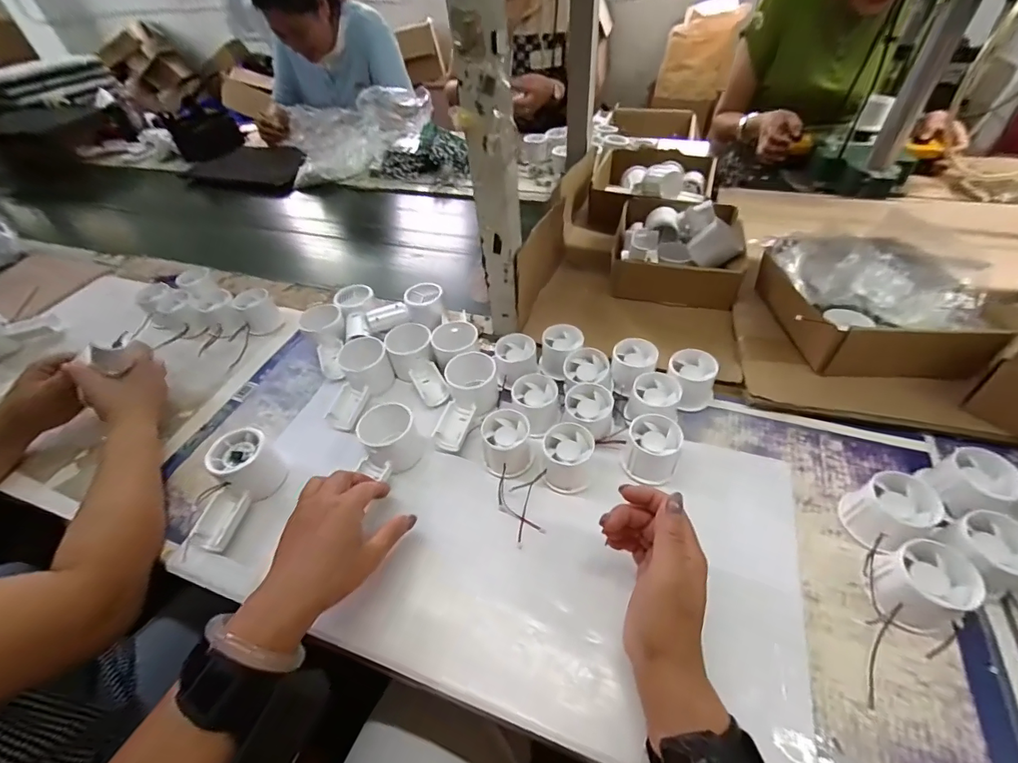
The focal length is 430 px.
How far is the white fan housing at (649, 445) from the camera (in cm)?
43.9
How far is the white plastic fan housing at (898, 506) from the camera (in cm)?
37.7
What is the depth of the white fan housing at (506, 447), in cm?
45.7
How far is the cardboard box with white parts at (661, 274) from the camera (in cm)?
68.7
